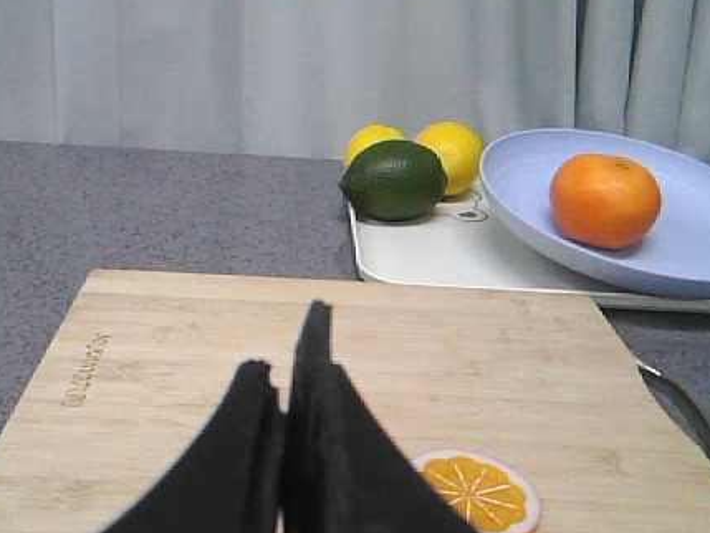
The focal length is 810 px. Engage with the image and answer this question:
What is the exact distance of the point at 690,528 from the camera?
0.358 metres

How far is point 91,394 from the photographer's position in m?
0.399

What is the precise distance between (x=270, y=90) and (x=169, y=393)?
473 millimetres

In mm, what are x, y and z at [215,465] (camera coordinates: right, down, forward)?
(-15, 21, 88)

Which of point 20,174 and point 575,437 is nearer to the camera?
point 575,437

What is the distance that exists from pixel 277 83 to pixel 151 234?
254mm

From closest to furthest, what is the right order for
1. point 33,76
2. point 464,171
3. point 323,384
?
1. point 323,384
2. point 464,171
3. point 33,76

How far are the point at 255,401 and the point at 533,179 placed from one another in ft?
2.007

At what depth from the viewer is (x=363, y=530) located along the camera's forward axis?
7.5cm

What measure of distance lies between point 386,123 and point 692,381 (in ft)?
1.419

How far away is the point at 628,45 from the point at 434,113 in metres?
0.197

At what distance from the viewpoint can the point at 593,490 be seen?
0.373 m

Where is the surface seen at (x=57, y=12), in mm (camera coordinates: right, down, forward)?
(-284, -242, 752)

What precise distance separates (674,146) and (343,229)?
0.410m

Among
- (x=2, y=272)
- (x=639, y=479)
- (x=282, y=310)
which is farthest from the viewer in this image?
(x=2, y=272)

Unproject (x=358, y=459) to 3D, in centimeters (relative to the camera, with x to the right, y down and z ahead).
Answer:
(0.0, 2.1, 9.0)

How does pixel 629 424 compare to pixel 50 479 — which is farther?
pixel 629 424

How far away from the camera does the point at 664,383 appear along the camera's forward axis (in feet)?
1.586

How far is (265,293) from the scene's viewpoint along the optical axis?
51.5 centimetres

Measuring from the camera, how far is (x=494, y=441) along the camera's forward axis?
0.399m

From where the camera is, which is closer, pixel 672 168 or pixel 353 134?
pixel 672 168

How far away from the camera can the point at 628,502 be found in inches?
14.53

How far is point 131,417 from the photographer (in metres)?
0.386
